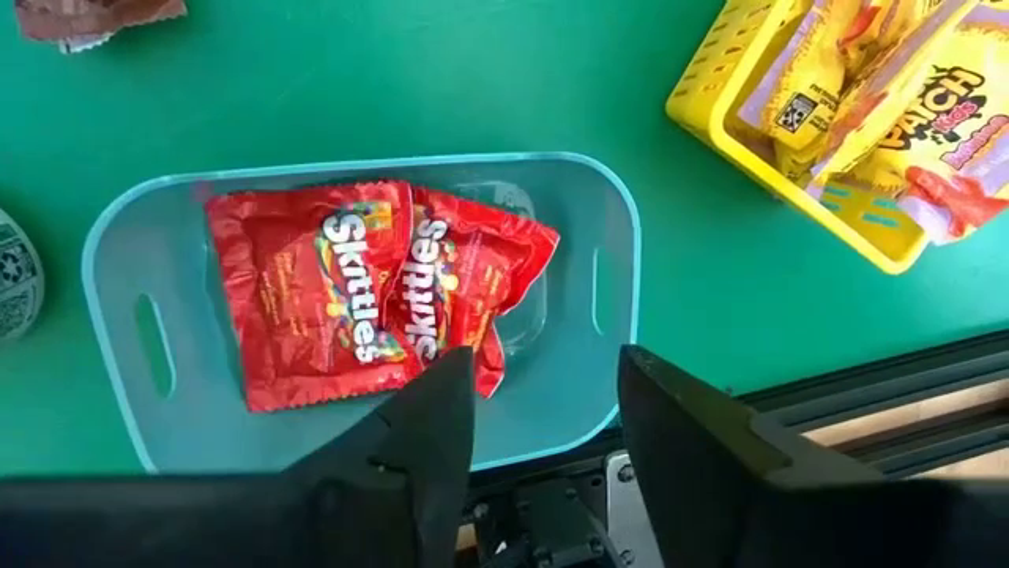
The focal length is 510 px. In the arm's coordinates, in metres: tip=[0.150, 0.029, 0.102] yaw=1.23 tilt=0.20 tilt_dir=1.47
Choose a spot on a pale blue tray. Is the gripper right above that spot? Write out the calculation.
Pale blue tray: pixel (128, 237)
Going straight down, the gripper lands at: (488, 263)
Gap right in the picture ≈ -0.103 m
Gap up in the picture ≈ 0.020 m
Picture right, in the arm's axes = (cos(yaw), sin(yaw)) = (cos(1.23), sin(1.23)) = (0.334, 0.942)
Picture up, in the arm's axes = (-sin(yaw), cos(yaw)) = (-0.942, 0.334)
Move = gap right · picture right + gap up · picture up = -0.103 · (0.334, 0.942) + 0.020 · (-0.942, 0.334) = (-0.053, -0.090) m
New position = tip + move = (0.150, 0.029) + (-0.053, -0.090) = (0.097, -0.061) m
Distance to move = √((-0.053)² + (-0.090)²) = 0.104 m
Lined up (within 0.02 m)? 0.104 ≥ 0.02, so no
